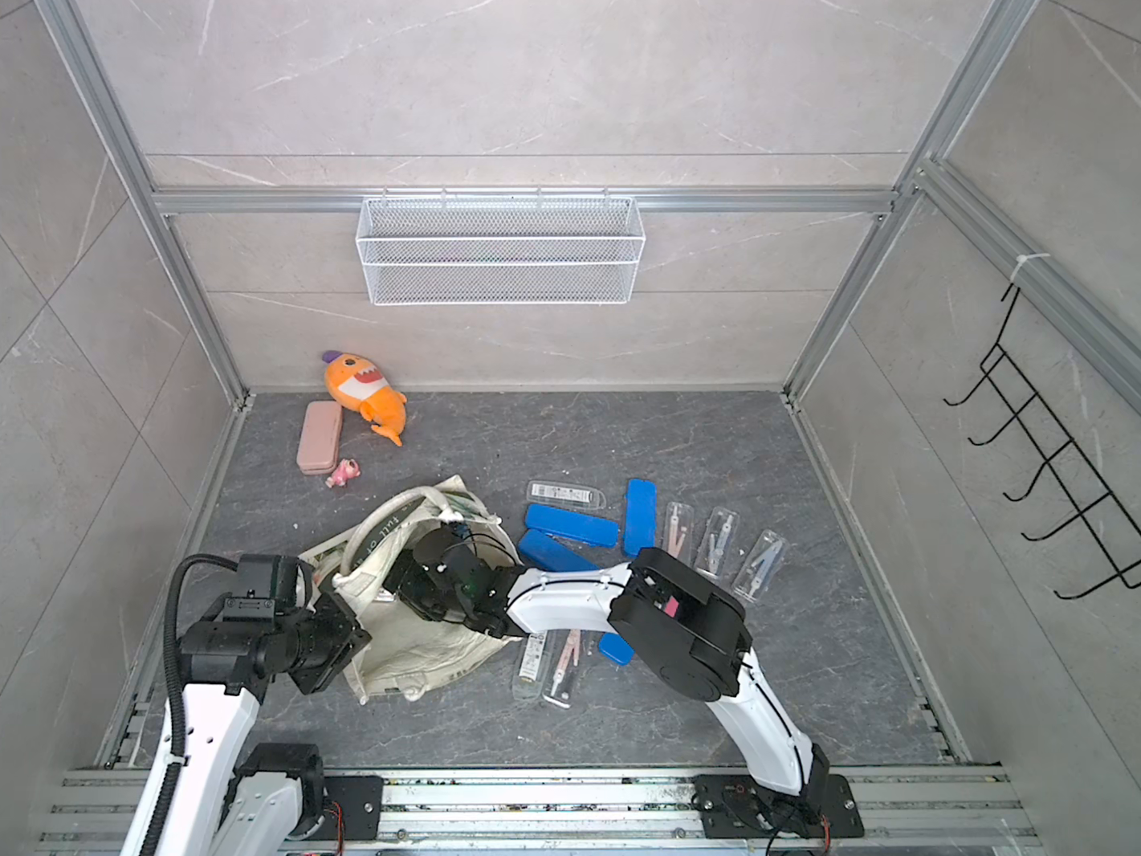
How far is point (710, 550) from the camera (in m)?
0.982
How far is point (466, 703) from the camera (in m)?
0.837
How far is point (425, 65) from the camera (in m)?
0.796
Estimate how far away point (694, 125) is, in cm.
86.0
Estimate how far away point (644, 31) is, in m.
0.768
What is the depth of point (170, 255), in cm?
98.5
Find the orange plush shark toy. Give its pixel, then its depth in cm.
(356, 384), 112.8 cm
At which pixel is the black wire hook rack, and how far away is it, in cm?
(1133, 564), 59.1 cm
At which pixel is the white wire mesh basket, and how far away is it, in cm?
(493, 257), 90.1 cm
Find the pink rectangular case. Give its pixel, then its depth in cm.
(319, 436), 112.6 cm
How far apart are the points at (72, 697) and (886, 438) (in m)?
1.314
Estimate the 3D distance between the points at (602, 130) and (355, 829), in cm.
101.3
